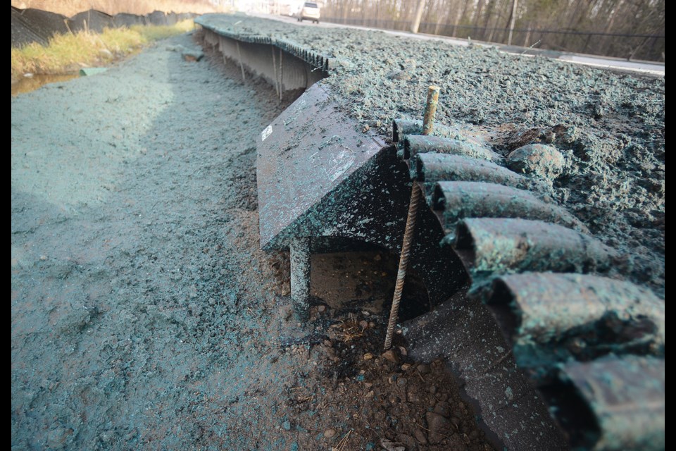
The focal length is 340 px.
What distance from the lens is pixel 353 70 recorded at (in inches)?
165

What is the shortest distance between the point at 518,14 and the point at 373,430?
2100 centimetres

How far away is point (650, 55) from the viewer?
36.8ft

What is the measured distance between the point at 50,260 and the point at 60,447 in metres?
2.28

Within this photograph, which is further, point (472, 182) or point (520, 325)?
point (472, 182)

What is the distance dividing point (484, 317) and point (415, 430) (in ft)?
3.11

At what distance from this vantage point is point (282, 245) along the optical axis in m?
2.42

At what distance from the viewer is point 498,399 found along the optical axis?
7.64 ft

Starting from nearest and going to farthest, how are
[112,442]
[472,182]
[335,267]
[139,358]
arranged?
[472,182] → [112,442] → [139,358] → [335,267]

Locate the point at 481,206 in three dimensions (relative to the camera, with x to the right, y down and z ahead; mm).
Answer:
(587, -79, 1403)

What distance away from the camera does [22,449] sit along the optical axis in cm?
238

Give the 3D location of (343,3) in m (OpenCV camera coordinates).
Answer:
(0.65, -24.13, 37.19)

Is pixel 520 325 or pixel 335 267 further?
pixel 335 267

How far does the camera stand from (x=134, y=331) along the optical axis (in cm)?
303

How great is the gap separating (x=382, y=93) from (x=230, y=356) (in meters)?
2.80

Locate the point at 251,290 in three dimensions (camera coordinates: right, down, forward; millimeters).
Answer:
(-855, 640, 3365)

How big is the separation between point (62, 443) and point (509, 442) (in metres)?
3.05

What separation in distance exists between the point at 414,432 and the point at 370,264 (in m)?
1.66

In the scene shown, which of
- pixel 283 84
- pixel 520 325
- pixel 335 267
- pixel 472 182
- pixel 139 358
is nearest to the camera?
pixel 520 325

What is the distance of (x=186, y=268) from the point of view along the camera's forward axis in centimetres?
363

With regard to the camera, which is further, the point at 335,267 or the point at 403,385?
the point at 335,267

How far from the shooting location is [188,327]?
305cm

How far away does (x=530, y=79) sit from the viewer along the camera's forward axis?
4223 millimetres
